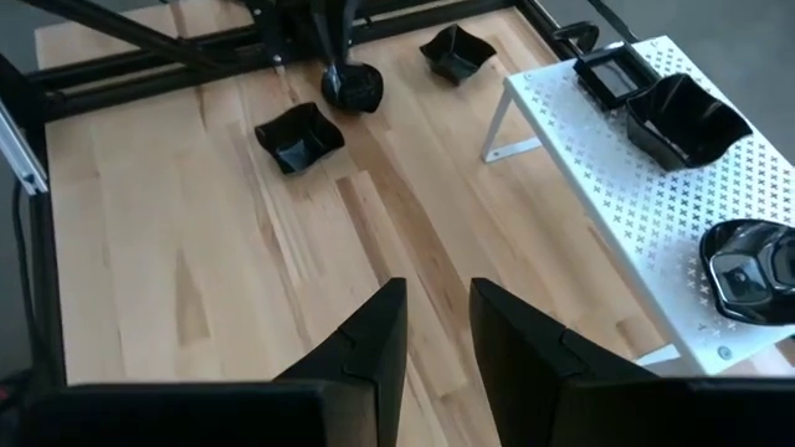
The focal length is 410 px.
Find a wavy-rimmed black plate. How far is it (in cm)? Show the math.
Pixel: (298, 137)
Edges: (271, 153), (328, 119)
Apparent span = sqrt((328 - 271)^2 + (153 - 119)^2) = 66 px
Real span: about 8.4 cm
Distance from the camera = focal length * real span / apparent span = 410 * 8.4 / 66 = 52.2 cm
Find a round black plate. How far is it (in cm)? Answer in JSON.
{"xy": [745, 273], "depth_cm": 30.9}
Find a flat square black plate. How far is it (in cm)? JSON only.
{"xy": [611, 72], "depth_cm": 40.0}
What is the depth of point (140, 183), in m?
0.499
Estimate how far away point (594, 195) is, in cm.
36.4
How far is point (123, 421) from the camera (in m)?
0.036
